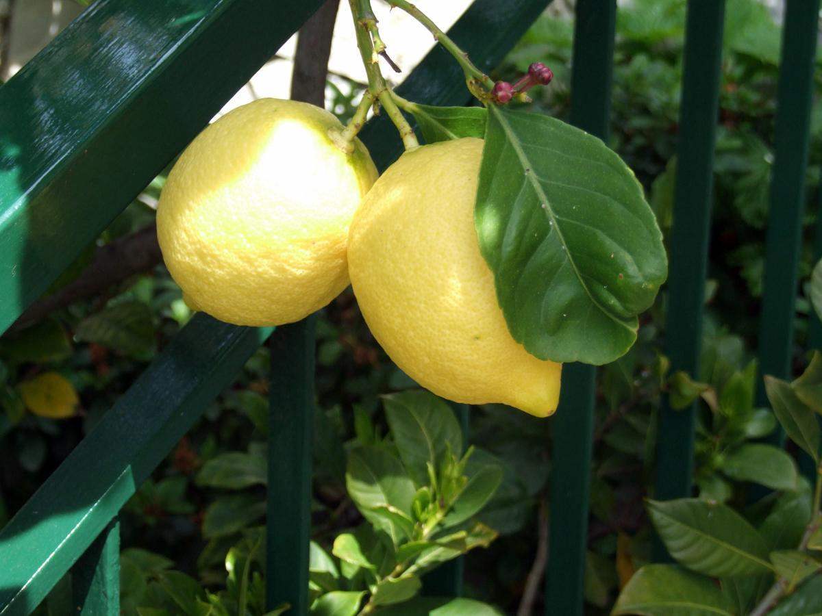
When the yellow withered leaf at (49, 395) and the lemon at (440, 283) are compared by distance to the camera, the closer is the lemon.
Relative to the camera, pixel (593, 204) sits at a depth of 15.6in.
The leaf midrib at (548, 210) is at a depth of 15.6in.
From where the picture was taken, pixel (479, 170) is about 15.3in away.
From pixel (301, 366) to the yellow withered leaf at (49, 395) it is 13.6in.
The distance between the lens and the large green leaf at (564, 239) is 15.7in.
